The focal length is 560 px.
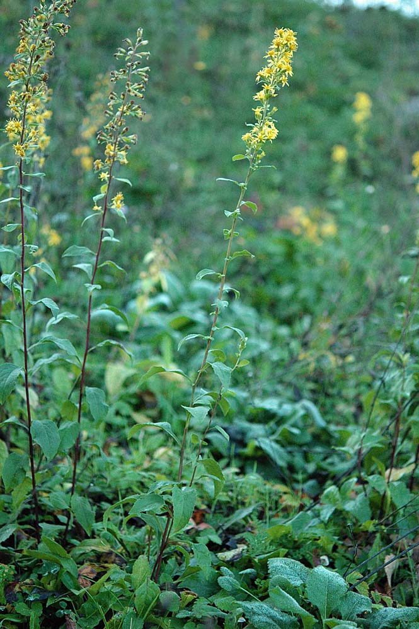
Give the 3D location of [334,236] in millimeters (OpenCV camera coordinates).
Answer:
(1119, -698, 4984)

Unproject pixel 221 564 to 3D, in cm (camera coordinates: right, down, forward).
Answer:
(4, 77, 172)

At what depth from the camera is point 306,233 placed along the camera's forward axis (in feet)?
16.7

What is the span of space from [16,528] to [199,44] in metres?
8.35

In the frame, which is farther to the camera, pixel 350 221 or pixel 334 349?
pixel 350 221

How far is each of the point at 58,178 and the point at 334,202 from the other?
256 cm

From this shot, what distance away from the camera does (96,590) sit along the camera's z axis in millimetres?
1588

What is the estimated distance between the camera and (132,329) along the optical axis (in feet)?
10.0

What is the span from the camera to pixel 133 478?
6.79 ft

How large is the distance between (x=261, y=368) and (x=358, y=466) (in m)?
1.21

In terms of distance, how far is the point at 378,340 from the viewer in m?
3.52

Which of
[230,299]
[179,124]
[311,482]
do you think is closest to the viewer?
[311,482]

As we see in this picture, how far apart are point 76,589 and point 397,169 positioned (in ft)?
20.5

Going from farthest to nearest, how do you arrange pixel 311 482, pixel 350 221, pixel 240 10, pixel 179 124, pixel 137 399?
pixel 240 10 > pixel 179 124 > pixel 350 221 > pixel 137 399 > pixel 311 482

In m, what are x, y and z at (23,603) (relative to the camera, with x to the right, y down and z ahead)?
(-0.51, 0.80, 1.53)

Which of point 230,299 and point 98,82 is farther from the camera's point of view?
point 230,299

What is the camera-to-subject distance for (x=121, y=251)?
4195 millimetres

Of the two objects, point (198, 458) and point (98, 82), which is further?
point (98, 82)

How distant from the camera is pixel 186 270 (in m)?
4.26

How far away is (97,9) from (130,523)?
6860mm

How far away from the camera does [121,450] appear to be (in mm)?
2393

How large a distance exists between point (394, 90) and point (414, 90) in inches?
32.5

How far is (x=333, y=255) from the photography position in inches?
181
